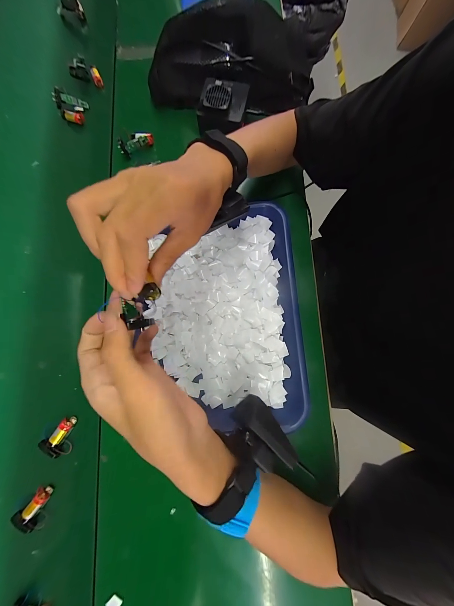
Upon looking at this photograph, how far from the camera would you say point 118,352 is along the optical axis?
0.160 meters

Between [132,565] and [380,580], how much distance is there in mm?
316

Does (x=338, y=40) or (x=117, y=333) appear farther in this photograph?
(x=338, y=40)

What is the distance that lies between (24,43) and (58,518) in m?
0.977

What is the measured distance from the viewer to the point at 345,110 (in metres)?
0.249

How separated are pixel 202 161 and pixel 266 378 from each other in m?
0.283

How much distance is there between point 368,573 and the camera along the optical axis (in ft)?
0.711

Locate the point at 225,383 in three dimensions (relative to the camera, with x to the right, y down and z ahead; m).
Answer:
(-0.001, 0.118, 0.344)

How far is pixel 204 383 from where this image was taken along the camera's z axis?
34.8 centimetres

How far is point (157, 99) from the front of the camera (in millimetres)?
416

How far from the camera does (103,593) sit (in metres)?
0.314

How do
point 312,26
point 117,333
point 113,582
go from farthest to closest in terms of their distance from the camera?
point 312,26
point 113,582
point 117,333

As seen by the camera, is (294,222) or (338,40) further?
(338,40)

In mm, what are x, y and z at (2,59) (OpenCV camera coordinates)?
(-531, -578, 538)

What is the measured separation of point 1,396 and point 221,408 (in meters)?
0.341

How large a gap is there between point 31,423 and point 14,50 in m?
0.831

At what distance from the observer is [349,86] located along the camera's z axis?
1444 mm

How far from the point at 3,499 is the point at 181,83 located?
2.326 feet

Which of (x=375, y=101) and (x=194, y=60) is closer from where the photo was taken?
(x=375, y=101)

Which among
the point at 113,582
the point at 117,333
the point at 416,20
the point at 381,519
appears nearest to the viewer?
the point at 117,333

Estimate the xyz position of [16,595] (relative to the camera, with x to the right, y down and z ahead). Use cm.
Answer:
(-28.1, 39.0, 31.6)

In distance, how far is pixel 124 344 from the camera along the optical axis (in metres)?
0.165

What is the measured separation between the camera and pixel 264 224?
374 mm
